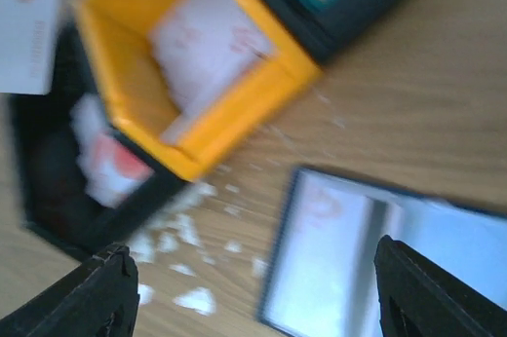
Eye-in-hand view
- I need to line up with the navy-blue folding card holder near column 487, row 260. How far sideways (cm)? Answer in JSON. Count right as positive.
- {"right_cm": 11.1}
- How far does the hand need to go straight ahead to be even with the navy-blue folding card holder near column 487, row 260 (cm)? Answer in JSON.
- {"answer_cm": 6.3}
